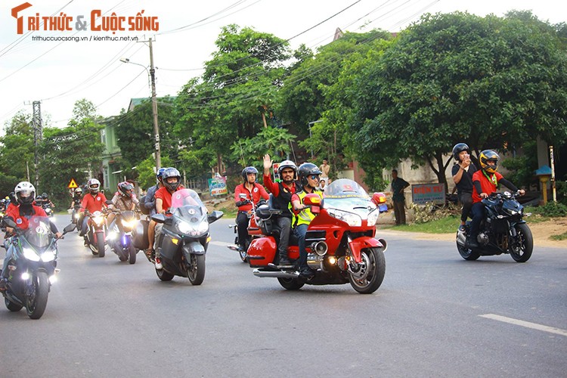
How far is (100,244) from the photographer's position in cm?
1869

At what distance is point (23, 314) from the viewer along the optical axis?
949 centimetres

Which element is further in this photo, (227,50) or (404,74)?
(227,50)

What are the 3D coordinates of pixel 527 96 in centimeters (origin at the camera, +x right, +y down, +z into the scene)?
(686, -261, 2202)

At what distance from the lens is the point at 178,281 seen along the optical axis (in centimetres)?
1243

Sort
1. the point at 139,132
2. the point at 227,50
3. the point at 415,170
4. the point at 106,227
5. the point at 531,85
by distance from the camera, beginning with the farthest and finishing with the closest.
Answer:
the point at 139,132
the point at 227,50
the point at 415,170
the point at 531,85
the point at 106,227

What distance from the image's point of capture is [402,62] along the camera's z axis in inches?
918

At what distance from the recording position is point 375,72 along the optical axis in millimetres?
24422

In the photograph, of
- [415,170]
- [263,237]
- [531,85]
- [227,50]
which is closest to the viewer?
[263,237]

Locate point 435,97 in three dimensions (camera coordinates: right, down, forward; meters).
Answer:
(4.39, -2.62, 22.53)

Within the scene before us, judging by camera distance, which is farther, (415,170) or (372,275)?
(415,170)

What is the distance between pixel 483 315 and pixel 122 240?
34.4ft

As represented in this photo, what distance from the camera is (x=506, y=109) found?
2159 cm

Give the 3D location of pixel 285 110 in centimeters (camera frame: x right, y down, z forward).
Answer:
(12, -486, 4859)

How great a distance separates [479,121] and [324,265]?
14.3 m

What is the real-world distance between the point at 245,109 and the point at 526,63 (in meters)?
28.9

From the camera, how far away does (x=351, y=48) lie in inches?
1774

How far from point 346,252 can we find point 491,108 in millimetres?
14058

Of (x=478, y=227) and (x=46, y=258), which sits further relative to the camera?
(x=478, y=227)

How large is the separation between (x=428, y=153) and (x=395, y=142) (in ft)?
4.28

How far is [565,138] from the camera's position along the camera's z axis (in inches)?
901

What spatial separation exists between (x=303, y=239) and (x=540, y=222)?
11.6m

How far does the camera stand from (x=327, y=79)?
149 feet
